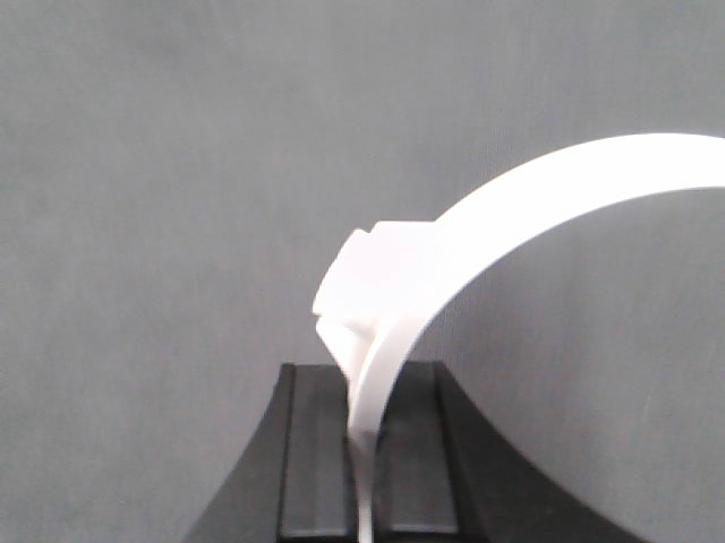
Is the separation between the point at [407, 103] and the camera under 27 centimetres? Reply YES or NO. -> NO
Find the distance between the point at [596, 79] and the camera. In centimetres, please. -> ~48.2 centimetres
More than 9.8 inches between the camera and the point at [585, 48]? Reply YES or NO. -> YES
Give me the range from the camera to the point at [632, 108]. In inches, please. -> ~18.2 inches
